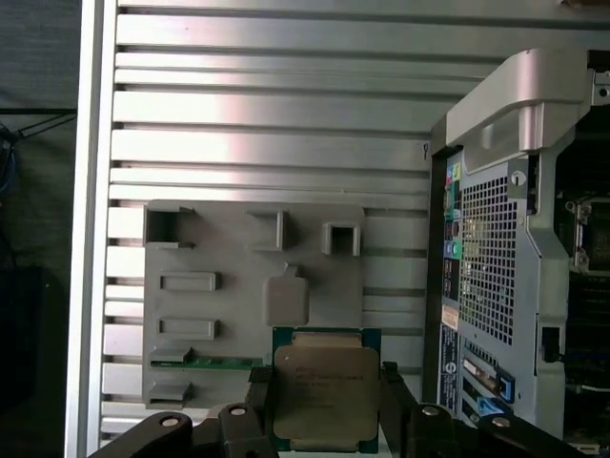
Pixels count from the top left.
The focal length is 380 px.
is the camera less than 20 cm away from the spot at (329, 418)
Yes.
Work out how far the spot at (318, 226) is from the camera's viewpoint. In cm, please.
The camera depth at the spot at (318, 226) is 37.7 cm.
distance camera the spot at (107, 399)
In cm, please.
The z-distance from the camera to the spot at (107, 399) is 38.7 cm.
